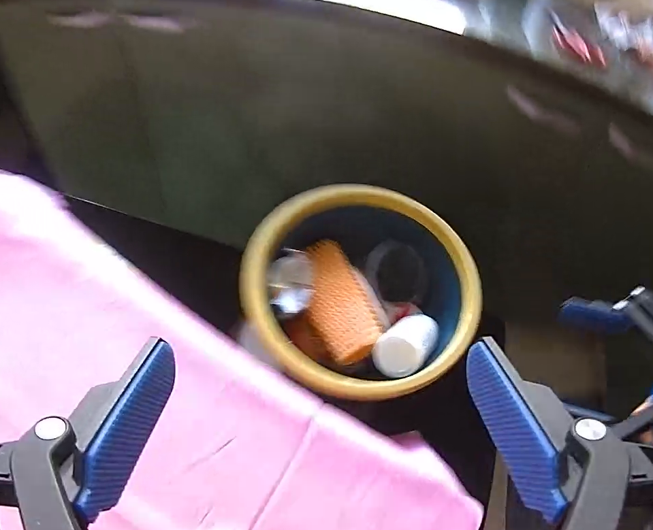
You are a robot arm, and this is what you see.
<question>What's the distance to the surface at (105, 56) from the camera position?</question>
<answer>about 65.3 centimeters</answer>
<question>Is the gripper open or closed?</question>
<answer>The gripper is open.</answer>
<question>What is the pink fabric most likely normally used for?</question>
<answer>Covering a surface</answer>
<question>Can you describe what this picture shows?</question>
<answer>A gripper with blue pads is held above a round container with a yellow rim that holds several small items, next to a pink cloth.</answer>
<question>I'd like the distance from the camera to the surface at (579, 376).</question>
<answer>about 105.7 centimeters</answer>
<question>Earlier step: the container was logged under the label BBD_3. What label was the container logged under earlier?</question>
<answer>BBD_3</answer>
